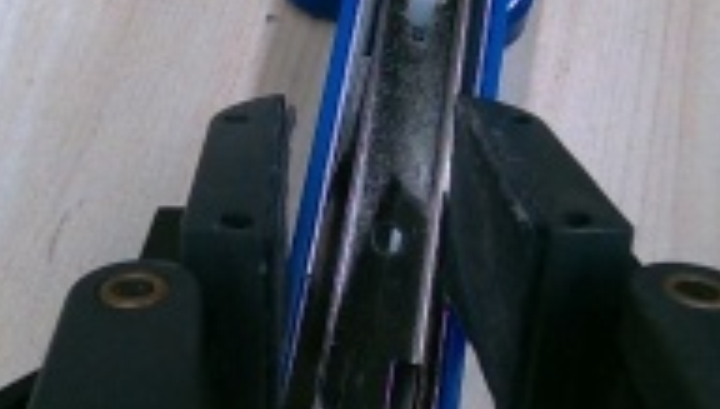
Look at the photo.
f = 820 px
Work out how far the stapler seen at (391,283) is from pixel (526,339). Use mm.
23 millimeters
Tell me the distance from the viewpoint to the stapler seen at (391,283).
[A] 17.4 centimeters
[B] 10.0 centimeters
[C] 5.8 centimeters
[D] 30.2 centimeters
[B]
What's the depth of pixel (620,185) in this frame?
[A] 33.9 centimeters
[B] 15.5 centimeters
[B]
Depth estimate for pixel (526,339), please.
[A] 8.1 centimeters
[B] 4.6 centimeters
[A]
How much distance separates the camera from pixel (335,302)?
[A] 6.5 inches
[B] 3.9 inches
[B]
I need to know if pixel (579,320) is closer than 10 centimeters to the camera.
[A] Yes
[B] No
[A]
